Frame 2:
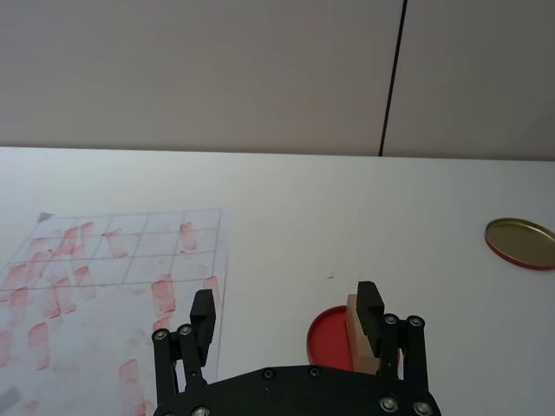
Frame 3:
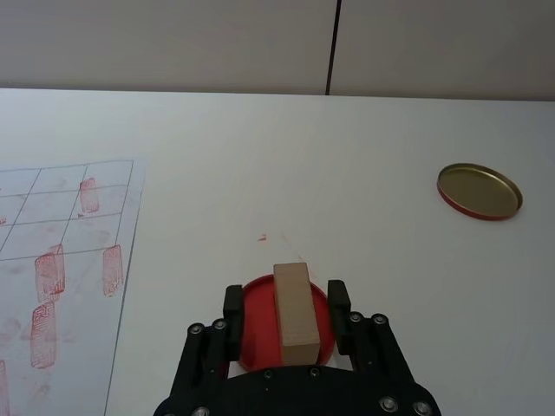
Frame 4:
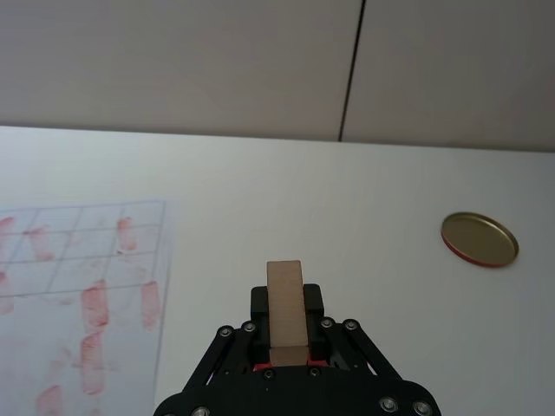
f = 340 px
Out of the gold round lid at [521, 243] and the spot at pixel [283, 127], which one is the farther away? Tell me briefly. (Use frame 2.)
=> The spot at pixel [283, 127] is more distant.
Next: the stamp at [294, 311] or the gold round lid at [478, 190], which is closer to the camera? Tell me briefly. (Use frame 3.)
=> The stamp is in front.
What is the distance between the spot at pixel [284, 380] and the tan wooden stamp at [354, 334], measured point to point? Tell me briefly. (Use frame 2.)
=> Roughly 12.2 cm in a straight line.
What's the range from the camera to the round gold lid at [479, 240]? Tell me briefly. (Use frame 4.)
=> It's 30.0 cm away.
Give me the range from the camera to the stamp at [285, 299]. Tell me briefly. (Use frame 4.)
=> I'd estimate 16.4 cm.
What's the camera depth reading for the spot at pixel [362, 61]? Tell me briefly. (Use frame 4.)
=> The depth is 34.7 cm.
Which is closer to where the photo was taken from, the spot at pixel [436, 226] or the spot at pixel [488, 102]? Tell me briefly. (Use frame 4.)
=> The spot at pixel [436, 226] is in front.
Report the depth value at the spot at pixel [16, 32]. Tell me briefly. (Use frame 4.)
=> The spot at pixel [16, 32] sits about 34.6 cm away.
